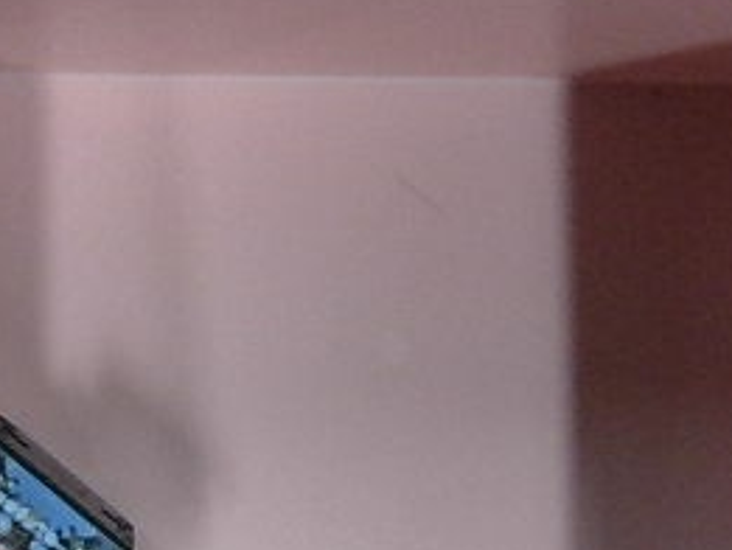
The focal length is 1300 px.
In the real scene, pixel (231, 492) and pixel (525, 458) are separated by 5.6 cm, point to point.
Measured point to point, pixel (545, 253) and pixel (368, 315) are 3.5 cm apart.
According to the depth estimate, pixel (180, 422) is 23.7 cm from the camera.
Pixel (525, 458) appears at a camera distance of 24.6 cm.
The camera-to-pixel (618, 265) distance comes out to 25.0 cm.
